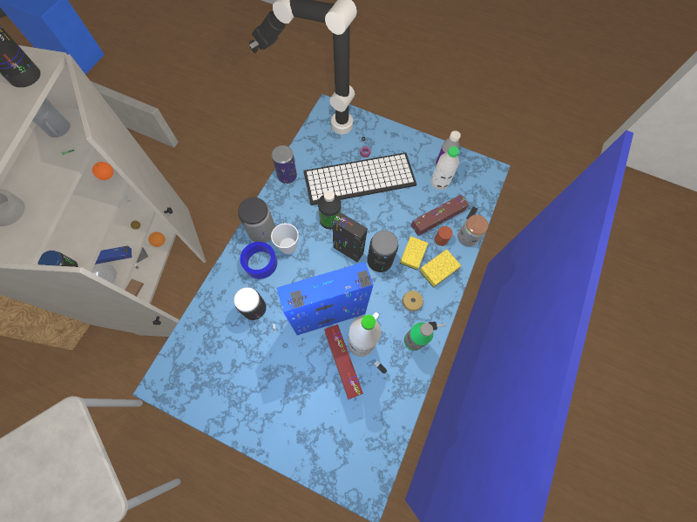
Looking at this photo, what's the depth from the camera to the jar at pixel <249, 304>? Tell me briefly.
Around 1016 millimetres.

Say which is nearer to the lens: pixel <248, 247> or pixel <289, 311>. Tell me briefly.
Pixel <289, 311> is closer.

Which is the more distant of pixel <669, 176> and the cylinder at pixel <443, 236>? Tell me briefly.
The more distant is pixel <669, 176>.

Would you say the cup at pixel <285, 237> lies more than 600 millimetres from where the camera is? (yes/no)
Yes.

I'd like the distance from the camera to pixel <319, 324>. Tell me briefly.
It's about 1059 millimetres away.

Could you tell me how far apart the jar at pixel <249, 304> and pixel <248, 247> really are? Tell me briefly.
Straight line: 200 millimetres.

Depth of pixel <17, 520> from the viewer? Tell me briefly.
1170 millimetres, roughly.

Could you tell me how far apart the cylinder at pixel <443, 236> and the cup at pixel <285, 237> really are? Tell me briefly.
Somewhere around 488 millimetres.

